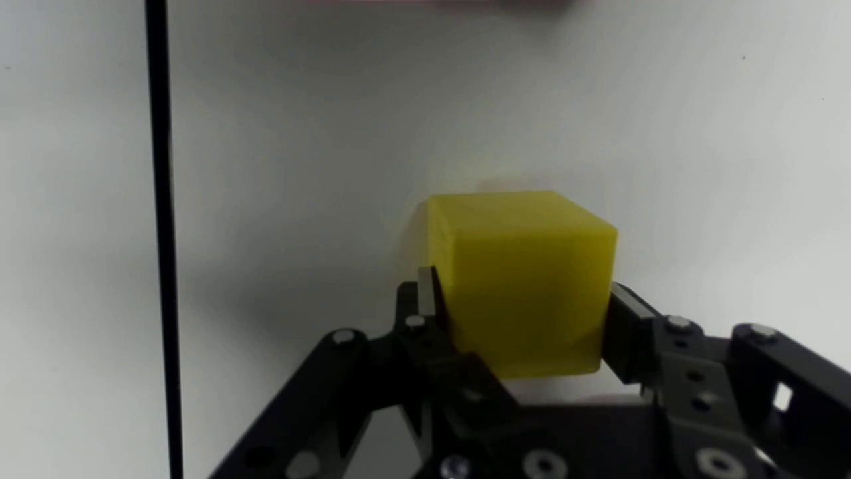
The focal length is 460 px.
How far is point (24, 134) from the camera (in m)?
0.159
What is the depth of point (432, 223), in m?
0.173
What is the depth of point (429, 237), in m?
0.184
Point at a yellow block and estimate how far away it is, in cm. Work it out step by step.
Location: (521, 247)
Opposite edges: (442, 287), (610, 281)
Size in the image = sqrt((610 - 442)^2 + (287 - 281)^2) = 168 px
Actual size: about 5.2 cm
Distance = focal length * actual size / size in the image = 460 * 5.2 / 168 = 14.2 cm
